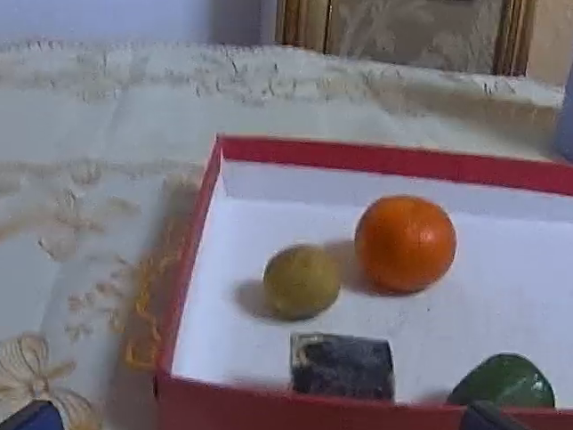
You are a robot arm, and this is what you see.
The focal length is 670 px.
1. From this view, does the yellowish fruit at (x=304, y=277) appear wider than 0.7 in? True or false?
True.
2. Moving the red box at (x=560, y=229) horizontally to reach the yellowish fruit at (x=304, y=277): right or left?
Left.
